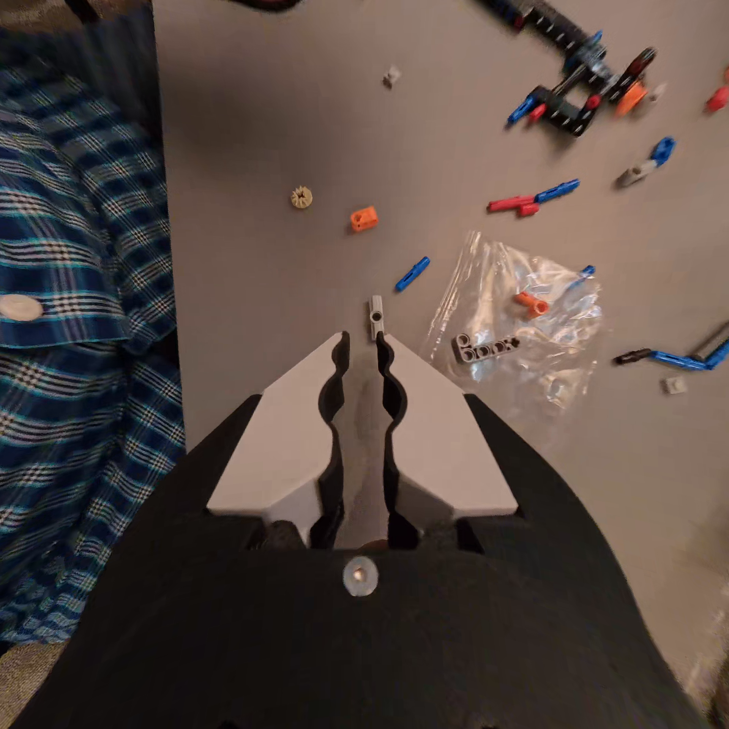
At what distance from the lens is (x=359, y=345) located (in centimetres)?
17.4

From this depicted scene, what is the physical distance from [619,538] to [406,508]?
6.15 inches

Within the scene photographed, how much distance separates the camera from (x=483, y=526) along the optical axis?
6.0cm

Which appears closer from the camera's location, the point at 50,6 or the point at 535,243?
the point at 535,243

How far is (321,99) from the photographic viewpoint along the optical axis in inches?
7.44

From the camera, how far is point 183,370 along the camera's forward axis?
177 millimetres

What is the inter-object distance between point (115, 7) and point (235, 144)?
61.73 inches

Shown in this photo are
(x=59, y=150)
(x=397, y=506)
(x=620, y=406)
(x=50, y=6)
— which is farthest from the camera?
(x=50, y=6)

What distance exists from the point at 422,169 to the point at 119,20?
25.9cm

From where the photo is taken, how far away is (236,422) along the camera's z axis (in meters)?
0.083

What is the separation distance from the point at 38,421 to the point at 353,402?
132 millimetres

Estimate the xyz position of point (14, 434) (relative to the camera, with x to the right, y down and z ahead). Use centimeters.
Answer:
(-13.2, 2.6, 11.6)

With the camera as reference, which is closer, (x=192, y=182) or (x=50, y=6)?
(x=192, y=182)

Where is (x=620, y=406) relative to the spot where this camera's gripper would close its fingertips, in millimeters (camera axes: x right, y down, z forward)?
(136, 37, 10)

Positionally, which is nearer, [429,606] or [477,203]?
[429,606]

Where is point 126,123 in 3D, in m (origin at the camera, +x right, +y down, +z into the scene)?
(-0.163, -0.164, 0.209)

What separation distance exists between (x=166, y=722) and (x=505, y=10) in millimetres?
313

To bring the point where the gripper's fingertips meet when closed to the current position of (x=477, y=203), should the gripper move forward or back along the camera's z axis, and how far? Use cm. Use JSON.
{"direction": "forward", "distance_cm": 2.5}

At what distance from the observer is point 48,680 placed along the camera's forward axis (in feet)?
0.138

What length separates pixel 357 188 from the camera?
0.183 meters

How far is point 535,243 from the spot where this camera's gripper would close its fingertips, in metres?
0.112

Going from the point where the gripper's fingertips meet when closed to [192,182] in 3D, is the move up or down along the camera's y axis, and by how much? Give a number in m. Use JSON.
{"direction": "up", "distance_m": 0.097}

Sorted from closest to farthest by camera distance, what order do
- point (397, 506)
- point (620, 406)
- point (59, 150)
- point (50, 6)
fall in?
1. point (397, 506)
2. point (620, 406)
3. point (59, 150)
4. point (50, 6)

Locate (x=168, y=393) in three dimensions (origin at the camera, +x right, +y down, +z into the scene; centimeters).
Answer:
(-13.1, 2.0, 20.4)

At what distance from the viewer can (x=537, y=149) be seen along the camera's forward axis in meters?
0.179

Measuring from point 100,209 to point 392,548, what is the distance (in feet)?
0.875

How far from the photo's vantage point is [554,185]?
0.578ft
